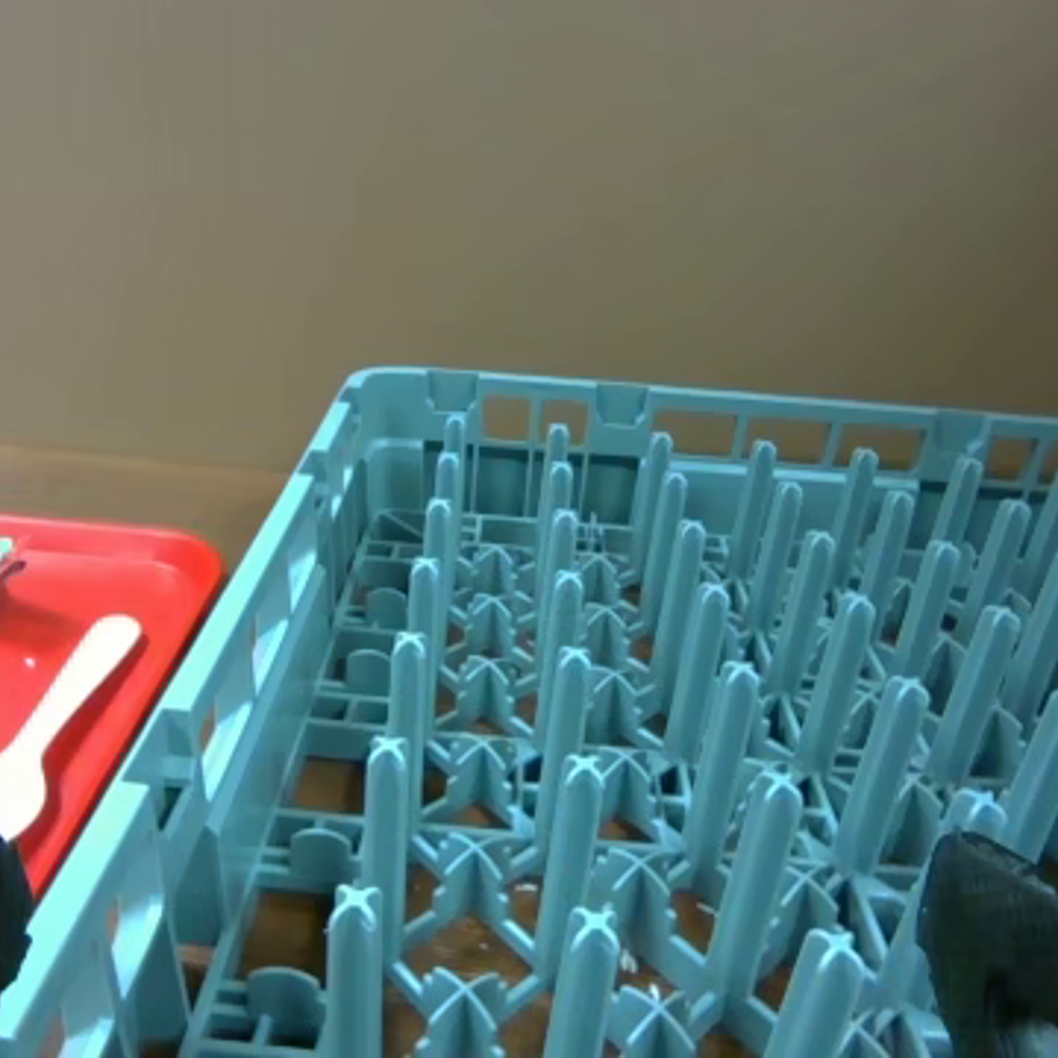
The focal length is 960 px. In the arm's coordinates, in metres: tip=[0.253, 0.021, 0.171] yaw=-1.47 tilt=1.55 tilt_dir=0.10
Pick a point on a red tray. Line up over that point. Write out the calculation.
Red tray: pixel (166, 583)
Spot straight below the gripper: below the image
Gap right in the image ≈ -0.149 m
Gap up in the image ≈ 0.363 m
Image right, in the arm's axes = (cos(yaw), sin(yaw)) = (cos(-1.47), sin(-1.47)) = (0.101, -0.995)
Image up, in the arm's axes = (-sin(yaw), cos(yaw)) = (0.995, 0.101)
Move = gap right × image right + gap up × image up = -0.149 × (0.101, -0.995) + 0.363 × (0.995, 0.101) = (0.346, 0.185) m
Goal = tip + move = (0.253, 0.021) + (0.346, 0.185) = (0.599, 0.206) m
Distance to move = √(0.346² + 0.185²) = 0.392 m
Lined up before moving (within 0.02 m)? 0.392 ≥ 0.02, so no
